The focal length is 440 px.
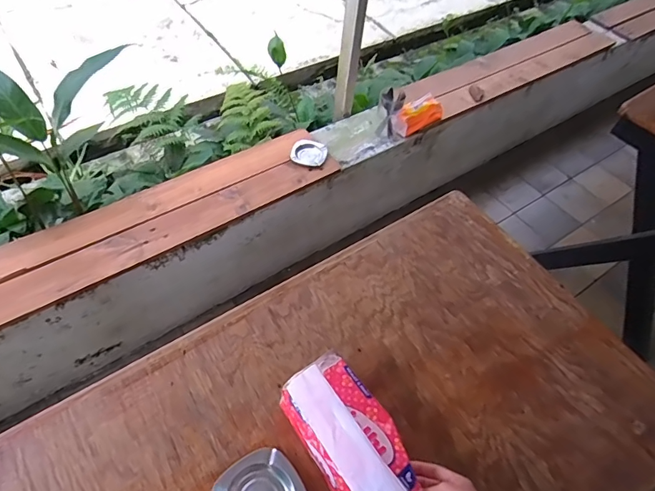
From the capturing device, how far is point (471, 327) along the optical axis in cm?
76.6

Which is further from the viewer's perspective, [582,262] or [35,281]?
[582,262]

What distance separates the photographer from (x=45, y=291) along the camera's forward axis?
1134mm

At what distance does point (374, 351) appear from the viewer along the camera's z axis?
72.6 cm

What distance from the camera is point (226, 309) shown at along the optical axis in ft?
5.360

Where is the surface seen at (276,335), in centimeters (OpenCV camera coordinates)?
(-8.4, 14.6, 72.5)

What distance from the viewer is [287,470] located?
1.973 ft

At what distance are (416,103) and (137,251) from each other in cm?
108.5

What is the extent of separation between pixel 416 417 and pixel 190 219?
0.884 m

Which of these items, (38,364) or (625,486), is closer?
(625,486)

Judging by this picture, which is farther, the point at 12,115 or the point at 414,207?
the point at 414,207

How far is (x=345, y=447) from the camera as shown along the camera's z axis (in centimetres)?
55.3

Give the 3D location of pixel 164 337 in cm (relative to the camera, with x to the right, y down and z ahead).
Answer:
(-57.5, 32.3, 155.5)

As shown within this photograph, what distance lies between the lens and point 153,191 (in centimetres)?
134.3

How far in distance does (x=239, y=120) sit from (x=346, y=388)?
1254 millimetres

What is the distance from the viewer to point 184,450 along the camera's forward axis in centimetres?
62.1

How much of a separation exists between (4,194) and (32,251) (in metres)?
0.335

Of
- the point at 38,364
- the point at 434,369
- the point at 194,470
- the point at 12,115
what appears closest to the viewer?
the point at 194,470

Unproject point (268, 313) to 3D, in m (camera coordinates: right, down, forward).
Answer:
(-0.099, 0.114, 0.747)

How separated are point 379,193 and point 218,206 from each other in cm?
73.2

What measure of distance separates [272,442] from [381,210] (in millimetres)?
1373

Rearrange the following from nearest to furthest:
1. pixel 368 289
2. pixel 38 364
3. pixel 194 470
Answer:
pixel 194 470
pixel 368 289
pixel 38 364

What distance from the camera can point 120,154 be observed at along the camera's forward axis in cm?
215.7
